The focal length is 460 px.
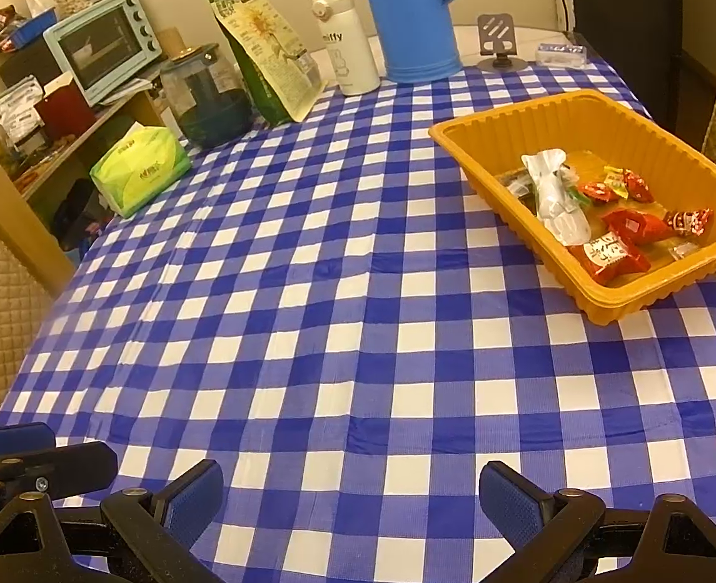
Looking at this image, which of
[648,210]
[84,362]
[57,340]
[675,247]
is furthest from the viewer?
[57,340]

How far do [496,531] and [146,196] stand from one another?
25.44 inches

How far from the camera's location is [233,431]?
0.332 m

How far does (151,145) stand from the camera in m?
0.642

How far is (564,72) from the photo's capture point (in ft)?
2.148

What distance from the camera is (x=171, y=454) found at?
1.081ft

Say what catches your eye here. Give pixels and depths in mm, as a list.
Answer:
- orange tray (497, 119): 449 mm
- pale blue toaster oven (103, 44): 1185 mm

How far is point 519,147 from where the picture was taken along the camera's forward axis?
466 mm

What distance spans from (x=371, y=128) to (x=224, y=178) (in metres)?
0.214

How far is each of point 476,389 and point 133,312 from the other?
369 mm

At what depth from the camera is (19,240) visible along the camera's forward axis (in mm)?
910

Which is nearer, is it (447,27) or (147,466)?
(147,466)

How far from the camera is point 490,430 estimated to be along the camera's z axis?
284 mm

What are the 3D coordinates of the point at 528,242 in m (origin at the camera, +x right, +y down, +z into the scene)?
(0.145, -0.045, 0.383)

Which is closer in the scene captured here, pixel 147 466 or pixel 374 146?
pixel 147 466

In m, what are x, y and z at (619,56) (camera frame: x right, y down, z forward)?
(0.645, -0.612, 0.935)

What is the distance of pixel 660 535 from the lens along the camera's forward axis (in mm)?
61

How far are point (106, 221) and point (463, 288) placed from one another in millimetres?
1216
